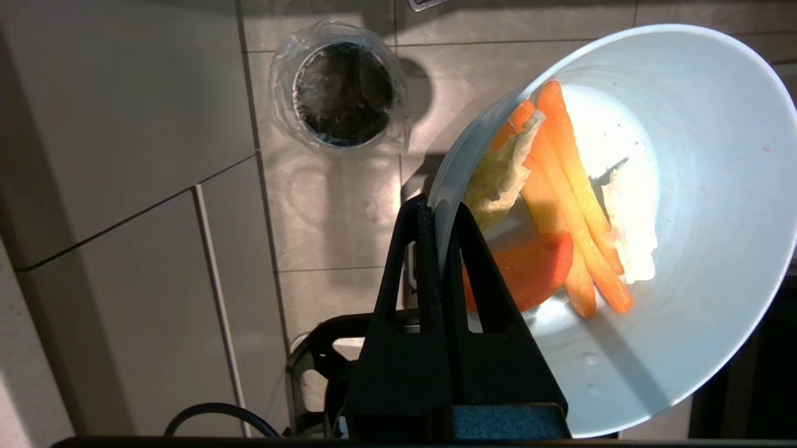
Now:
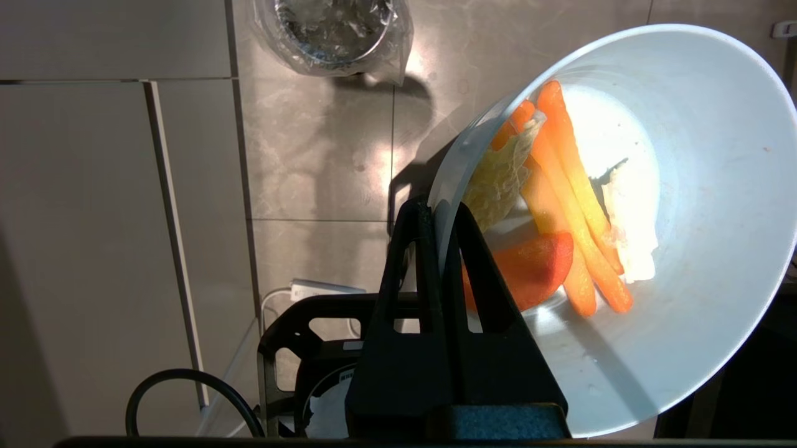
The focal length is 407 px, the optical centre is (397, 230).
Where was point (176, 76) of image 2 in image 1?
[214, 172]
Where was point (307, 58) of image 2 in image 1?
[323, 144]
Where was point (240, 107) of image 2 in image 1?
[263, 174]
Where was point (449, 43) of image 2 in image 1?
[447, 105]
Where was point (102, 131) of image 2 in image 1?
[166, 241]
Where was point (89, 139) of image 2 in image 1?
[158, 251]
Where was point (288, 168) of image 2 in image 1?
[309, 225]
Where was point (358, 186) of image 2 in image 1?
[372, 236]
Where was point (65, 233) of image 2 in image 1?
[145, 332]
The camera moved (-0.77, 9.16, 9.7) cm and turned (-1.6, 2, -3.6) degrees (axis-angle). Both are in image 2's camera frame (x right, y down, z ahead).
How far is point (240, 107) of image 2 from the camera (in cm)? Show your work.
Match in image 1: (263, 174)
Lens distortion: small
Corrected for the turn = (263, 174) rotated by (1.6, -2, 3.6) degrees = (251, 153)
Disparity in y = 153 - 107 = 46 px
Pixels from centre = 153 - 230 = -77 px
Depth = (focal length × move down - pixels from centre × move ahead) / disparity = (407 × 9.16 - (-77) × 9.7) / 46 = (3728.12 - (-746.9)) / 46 = 4475.02 / 46 = 97.3 cm
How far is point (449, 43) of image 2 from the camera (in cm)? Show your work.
Match in image 1: (447, 105)
Lens distortion: small
Corrected for the turn = (447, 105) rotated by (1.6, -2, 3.6) degrees = (441, 96)
Disparity in y = 96 - 43 = 53 px
Pixels from centre = 96 - 230 = -134 px
Depth = (focal length × move down - pixels from centre × move ahead) / disparity = (407 × 9.16 - (-134) × 9.7) / 53 = (3728.12 - (-1299.8)) / 53 = 5027.92 / 53 = 94.9 cm
